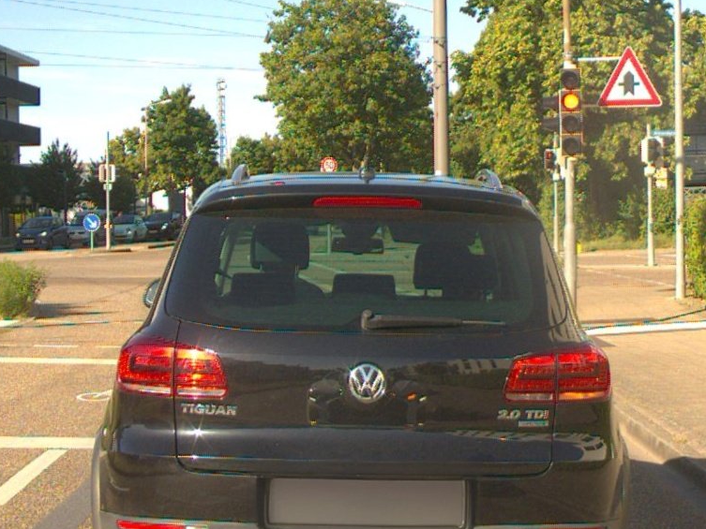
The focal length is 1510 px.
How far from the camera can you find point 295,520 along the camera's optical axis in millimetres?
4686

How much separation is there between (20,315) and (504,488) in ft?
58.9

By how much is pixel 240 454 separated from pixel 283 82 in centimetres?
6536

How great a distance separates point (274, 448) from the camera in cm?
479

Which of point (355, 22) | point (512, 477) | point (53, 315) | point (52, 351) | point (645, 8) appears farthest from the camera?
point (355, 22)

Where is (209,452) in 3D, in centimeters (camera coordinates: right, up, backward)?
(-44, -55, -465)

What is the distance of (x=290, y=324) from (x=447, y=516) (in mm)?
749

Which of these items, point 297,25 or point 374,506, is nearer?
point 374,506

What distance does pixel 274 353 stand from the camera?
470cm

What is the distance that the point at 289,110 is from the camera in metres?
67.7

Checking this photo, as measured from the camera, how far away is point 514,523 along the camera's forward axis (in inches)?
180

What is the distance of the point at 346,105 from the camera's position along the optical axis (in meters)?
67.3

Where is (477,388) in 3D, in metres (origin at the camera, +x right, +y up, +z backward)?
(0.38, -0.36, -4.67)

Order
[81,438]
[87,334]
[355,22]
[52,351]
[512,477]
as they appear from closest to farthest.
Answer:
[512,477] → [81,438] → [52,351] → [87,334] → [355,22]

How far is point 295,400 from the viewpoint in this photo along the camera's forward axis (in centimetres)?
465

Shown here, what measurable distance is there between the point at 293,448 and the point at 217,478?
306 mm

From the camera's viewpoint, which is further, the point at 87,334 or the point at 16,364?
the point at 87,334

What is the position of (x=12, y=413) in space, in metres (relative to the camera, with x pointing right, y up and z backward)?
(-2.59, -1.08, -11.67)

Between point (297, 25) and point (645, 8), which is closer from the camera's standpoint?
point (645, 8)

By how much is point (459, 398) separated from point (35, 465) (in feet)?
16.9

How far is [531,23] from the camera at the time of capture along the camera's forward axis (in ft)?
161

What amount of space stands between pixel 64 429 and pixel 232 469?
21.6 feet

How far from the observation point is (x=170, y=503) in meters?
4.76
